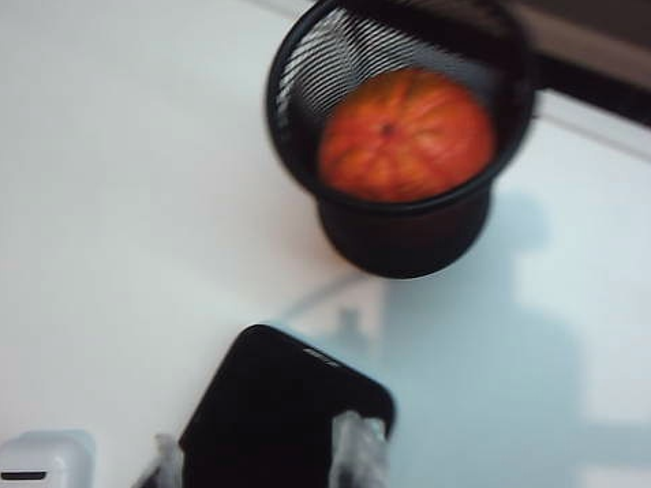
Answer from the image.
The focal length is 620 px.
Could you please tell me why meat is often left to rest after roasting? Resting helps the meat keep its juices when it is cut.
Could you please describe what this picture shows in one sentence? A round, ribbed orange-red object sits in a black mesh container on a white surface, with a flat black rounded object and part of a small white item nearby.
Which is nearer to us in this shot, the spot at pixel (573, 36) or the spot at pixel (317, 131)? The spot at pixel (317, 131)
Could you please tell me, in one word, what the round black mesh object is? Container
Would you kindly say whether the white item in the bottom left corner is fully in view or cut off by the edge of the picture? The white item is cut off by the edge of the picture.
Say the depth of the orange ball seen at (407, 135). 21.3 cm
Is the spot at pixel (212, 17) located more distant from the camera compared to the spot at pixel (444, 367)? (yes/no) Yes
